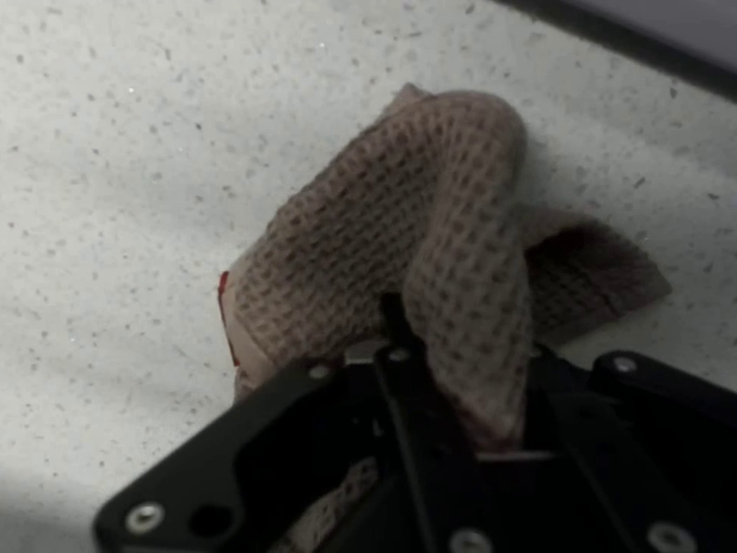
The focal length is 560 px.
[request] Which is closer: the spot at (90,209), the spot at (351,240)?
[reply] spot at (351,240)
[request] What is the Euclidean distance between the spot at (357,304) and the spot at (90,209)? (in centimetres)
[reply] 9.5
[request] Would you say the spot at (253,437) sits under 24 centimeters away from the camera? (Y/N)
[reply] Y.
